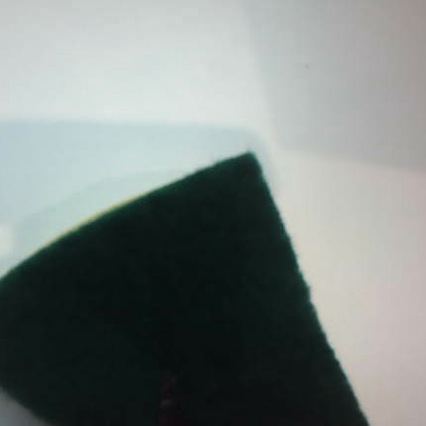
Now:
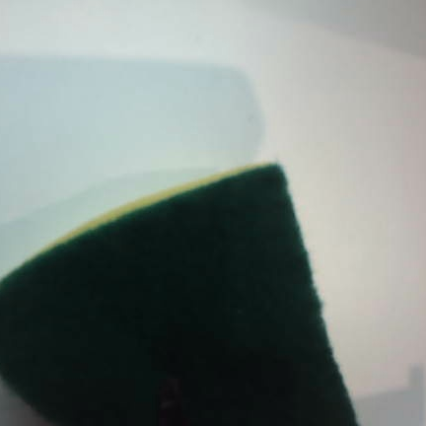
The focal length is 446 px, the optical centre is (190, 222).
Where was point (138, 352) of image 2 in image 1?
moved
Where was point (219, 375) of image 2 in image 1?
moved
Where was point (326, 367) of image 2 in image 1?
on the gripper
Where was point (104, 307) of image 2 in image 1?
moved
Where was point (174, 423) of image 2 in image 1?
on the gripper
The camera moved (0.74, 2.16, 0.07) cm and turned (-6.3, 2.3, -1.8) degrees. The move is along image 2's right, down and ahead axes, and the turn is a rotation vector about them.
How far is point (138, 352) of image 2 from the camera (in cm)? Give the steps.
In image 1: it moved, so can't triangulate
Depth ≈ 8.6 cm
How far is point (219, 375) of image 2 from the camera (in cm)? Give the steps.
In image 1: it moved, so can't triangulate
Depth ≈ 9.4 cm
